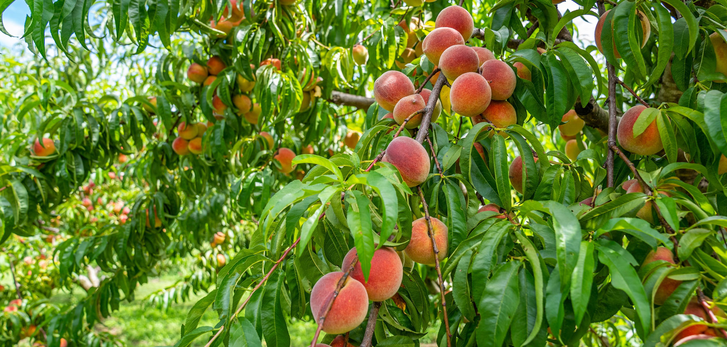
Query: Which one's nearer, the peach at (378,273) or the narrow lanceolate leaf at (626,278)?
Result: Should be the narrow lanceolate leaf.
Query: Quick check: width of the peach at (378,273)? Roughly is fine.
Result: Something like 3 in.
Query: how long the cluster of peaches at (376,281) is? Roughly is fine.
Result: I'd guess 8 in.
